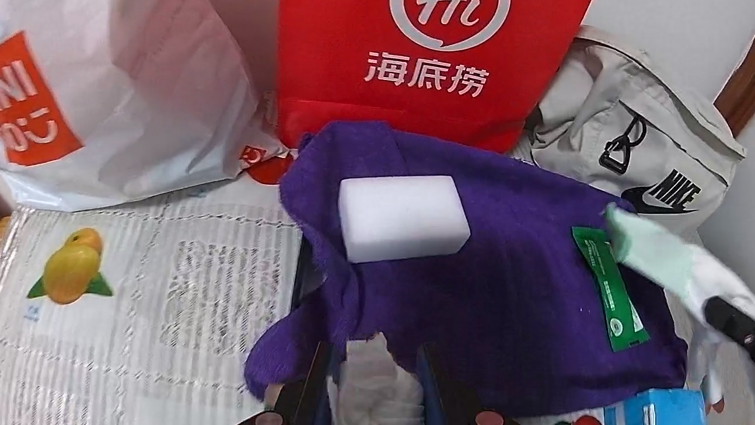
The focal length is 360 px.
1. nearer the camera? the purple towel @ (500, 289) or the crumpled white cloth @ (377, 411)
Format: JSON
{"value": "crumpled white cloth"}
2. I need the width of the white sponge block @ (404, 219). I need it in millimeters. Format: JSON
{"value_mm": 56}
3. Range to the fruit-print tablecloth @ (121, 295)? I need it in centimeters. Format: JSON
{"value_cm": 20.2}
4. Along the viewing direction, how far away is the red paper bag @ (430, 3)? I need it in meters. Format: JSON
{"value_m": 0.193}
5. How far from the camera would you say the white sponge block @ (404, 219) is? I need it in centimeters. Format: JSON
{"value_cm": 22.7}
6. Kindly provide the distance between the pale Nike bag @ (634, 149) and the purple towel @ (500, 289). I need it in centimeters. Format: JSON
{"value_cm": 21.1}
